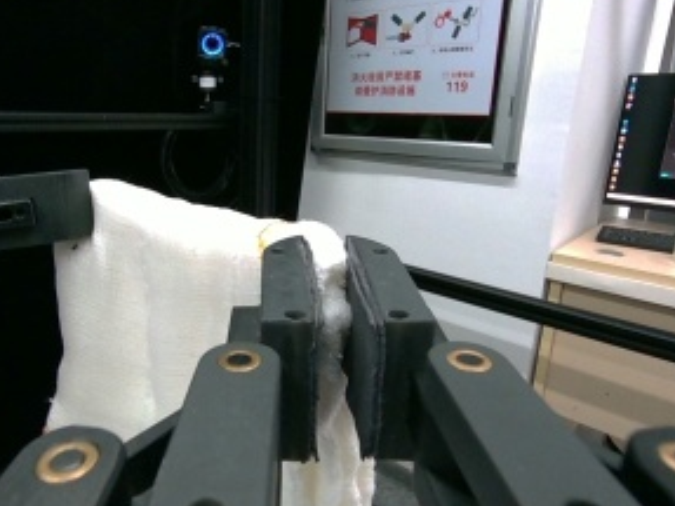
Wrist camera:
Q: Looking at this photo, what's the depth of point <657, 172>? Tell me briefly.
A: Measured from the camera, point <657, 172> is 1.47 m away.
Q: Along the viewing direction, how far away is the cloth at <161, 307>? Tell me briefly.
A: The distance from the camera to the cloth at <161, 307> is 0.17 m.
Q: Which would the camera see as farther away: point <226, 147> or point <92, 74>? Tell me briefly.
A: Ranking point <226, 147> and point <92, 74> by depth, the farther comes out as point <226, 147>.
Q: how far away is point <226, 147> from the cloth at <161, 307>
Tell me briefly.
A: The 3D distance between the cloth at <161, 307> and point <226, 147> comes to 1.34 m.
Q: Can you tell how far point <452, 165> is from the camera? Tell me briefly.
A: Point <452, 165> sits 1.36 m from the camera.
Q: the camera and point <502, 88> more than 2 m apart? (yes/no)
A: no
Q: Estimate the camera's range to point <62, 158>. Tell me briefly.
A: From the lens, point <62, 158> is about 1.13 m away.
